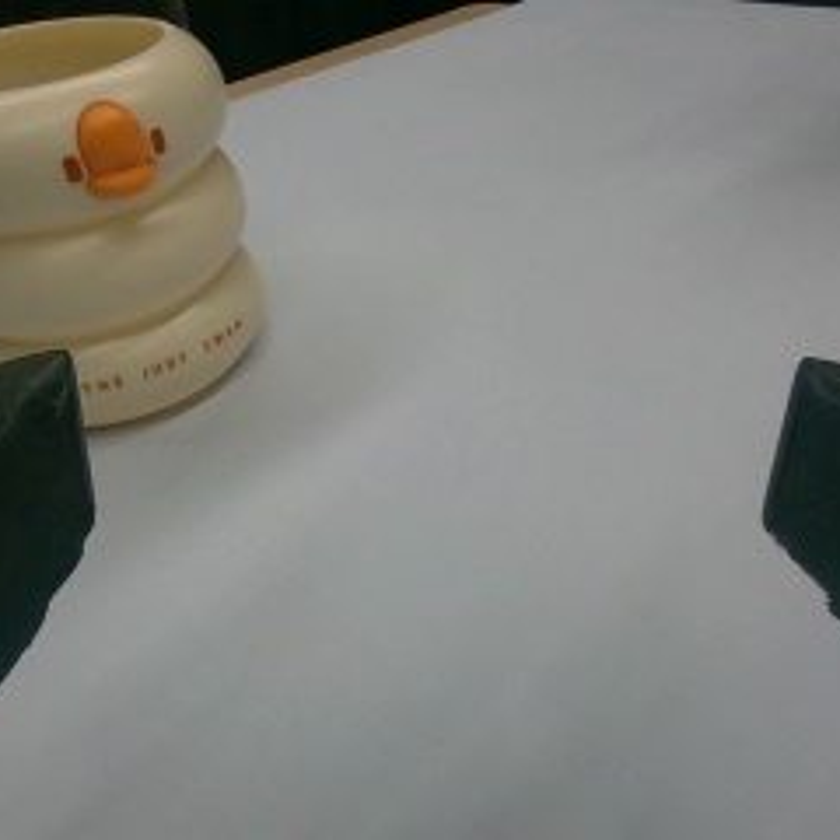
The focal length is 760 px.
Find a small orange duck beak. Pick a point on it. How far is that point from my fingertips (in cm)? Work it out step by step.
Where the fingertips would meet: at (442, 433), depth ≈ 11.2 cm
Small orange duck beak: at (113, 141), depth ≈ 18.3 cm
Ahead = object depth - fingertip depth = 18.3 - 11.2 = 7.1 cm
Right of the fingertips ≈ -7.3 cm
Down from the fingertips ≈ -6.9 cm
Total distance = √(ahead² + right² + down²) = √(7.1² + (-7.3)² + (-6.9)²) = 12.3 cm
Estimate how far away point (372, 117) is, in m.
0.45
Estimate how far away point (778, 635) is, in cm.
16.3
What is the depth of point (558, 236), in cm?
31.5
